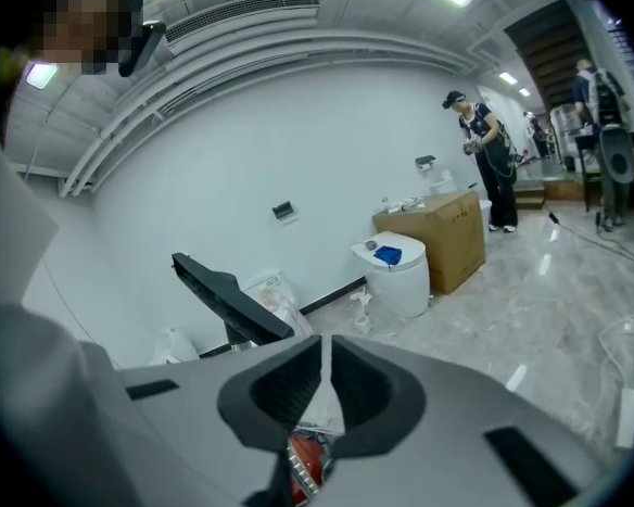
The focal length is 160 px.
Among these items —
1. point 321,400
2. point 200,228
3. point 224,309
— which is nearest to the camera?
point 224,309

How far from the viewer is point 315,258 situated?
1.592 metres

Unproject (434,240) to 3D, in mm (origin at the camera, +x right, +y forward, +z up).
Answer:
(777, 929, 86)

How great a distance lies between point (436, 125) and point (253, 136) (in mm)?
2301

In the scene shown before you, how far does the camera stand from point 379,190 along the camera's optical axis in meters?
1.566

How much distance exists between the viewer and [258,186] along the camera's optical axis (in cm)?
139.3

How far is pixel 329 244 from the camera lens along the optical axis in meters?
1.589

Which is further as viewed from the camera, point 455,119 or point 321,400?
point 455,119

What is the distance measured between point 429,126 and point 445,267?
76.04 inches

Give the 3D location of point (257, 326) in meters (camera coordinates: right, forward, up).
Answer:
(-0.058, 0.149, -0.071)

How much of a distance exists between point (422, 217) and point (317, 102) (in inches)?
59.94

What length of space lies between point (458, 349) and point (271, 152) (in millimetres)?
1993

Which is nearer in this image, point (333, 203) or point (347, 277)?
point (333, 203)

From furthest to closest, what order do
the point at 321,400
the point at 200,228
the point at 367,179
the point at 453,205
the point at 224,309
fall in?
the point at 367,179
the point at 200,228
the point at 453,205
the point at 321,400
the point at 224,309

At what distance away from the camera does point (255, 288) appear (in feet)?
4.070

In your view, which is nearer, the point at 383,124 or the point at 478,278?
the point at 478,278

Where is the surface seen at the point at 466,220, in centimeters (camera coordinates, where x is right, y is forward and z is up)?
(104.9, 88.4, 23.1)

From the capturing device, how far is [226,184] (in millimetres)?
1339

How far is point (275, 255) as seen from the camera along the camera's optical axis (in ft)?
5.005

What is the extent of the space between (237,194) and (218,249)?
52.7 cm

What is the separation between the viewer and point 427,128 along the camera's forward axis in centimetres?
151.8

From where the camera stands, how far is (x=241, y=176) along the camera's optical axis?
135.1 centimetres

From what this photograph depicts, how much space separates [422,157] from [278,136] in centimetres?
164.4
